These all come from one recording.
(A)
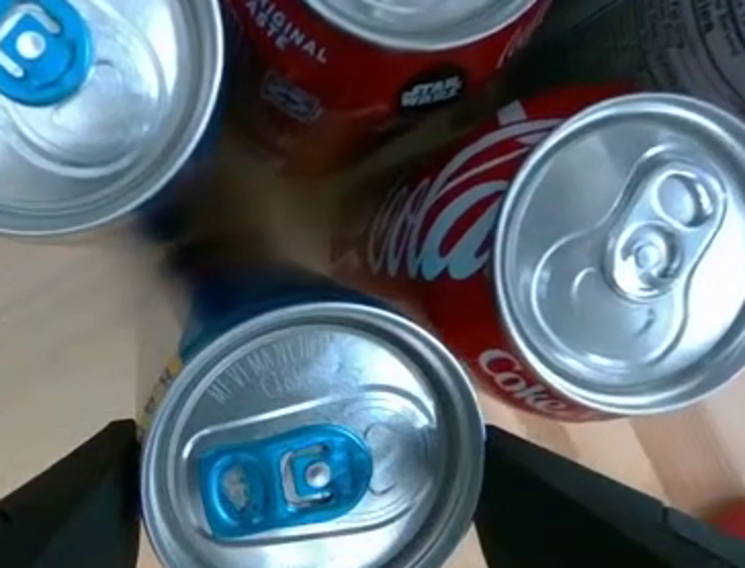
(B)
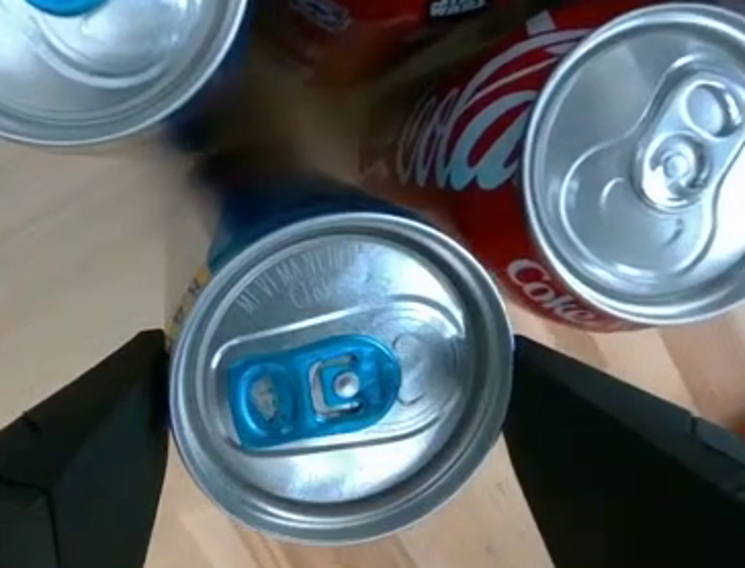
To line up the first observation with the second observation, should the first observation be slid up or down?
Up
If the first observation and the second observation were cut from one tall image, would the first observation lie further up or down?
Up
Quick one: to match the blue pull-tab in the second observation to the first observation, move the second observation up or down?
Down
